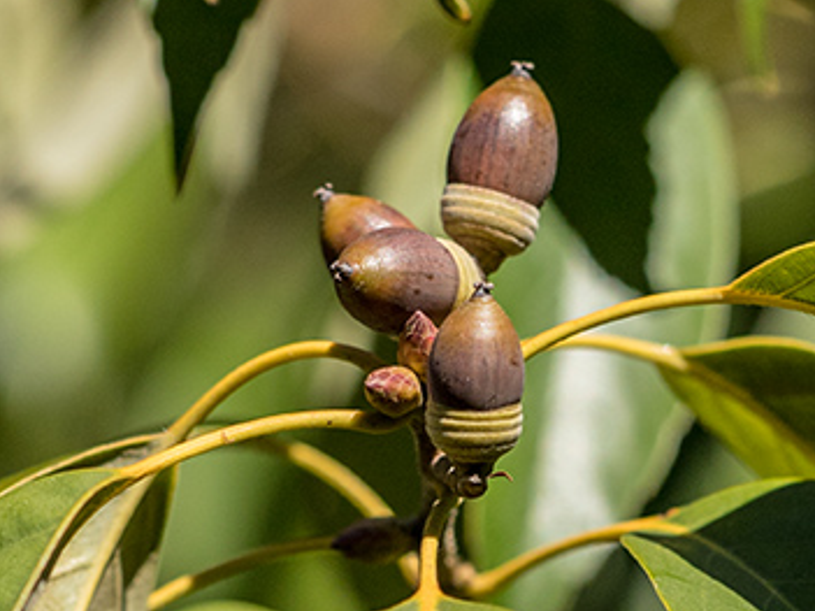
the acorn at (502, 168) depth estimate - 12 inches
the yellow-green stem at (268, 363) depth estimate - 13 inches
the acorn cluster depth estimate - 12 inches
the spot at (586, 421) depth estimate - 16 inches
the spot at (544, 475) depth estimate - 16 inches
